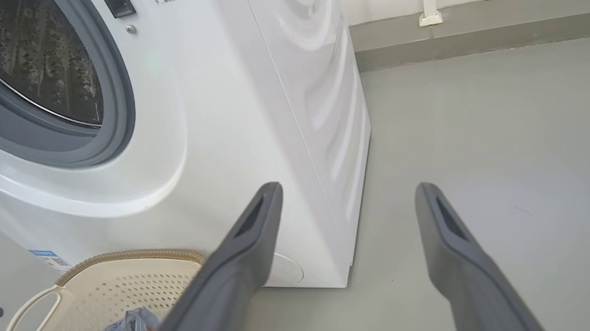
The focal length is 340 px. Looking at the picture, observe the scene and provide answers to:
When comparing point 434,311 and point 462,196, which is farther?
point 462,196

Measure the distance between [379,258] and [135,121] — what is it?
36.7cm

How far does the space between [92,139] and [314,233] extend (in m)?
0.269

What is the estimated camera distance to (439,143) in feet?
2.096

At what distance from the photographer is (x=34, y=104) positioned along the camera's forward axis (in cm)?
48.0

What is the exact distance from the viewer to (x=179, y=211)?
0.419 meters

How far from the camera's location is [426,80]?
2.736ft

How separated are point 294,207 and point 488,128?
47.8 centimetres

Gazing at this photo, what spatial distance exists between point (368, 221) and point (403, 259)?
0.097m

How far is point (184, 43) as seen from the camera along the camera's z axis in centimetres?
26.3

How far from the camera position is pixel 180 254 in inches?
18.24

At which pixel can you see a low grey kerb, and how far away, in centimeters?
[550, 9], 77.5 centimeters

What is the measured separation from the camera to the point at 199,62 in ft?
0.888

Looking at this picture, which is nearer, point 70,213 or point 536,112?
point 70,213

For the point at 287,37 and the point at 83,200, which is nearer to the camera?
the point at 287,37

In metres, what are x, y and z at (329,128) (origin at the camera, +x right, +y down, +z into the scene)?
(0.047, -0.050, 0.450)

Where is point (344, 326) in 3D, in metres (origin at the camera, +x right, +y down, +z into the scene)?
(0.065, 0.207, 0.439)

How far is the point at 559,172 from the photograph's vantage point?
48.5cm
